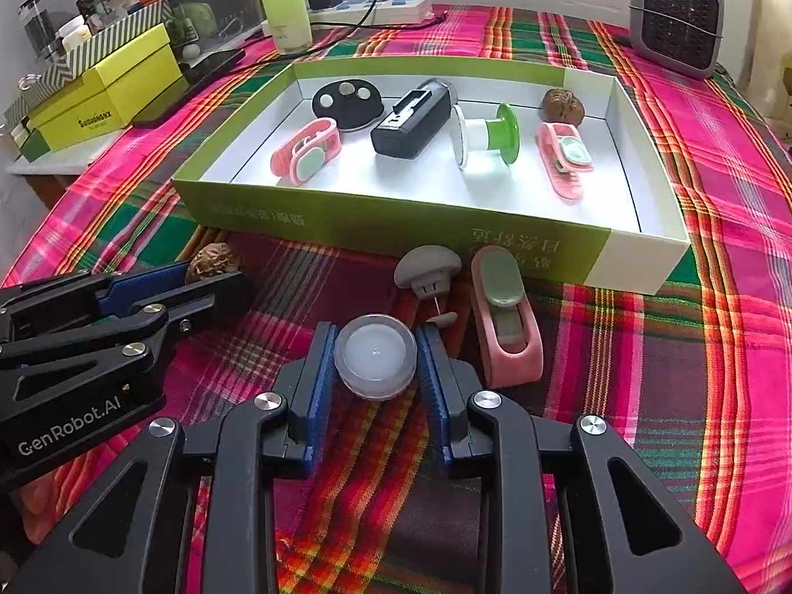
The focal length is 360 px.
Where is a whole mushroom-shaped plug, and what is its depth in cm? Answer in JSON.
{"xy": [427, 276], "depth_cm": 12.8}
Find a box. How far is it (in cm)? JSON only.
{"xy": [306, 151], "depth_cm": 19.2}
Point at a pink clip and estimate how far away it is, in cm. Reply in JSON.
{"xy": [508, 318], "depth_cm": 10.9}
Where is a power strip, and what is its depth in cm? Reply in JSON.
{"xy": [381, 11], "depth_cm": 38.4}
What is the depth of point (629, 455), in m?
0.051
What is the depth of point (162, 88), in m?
0.407
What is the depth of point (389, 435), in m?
0.108
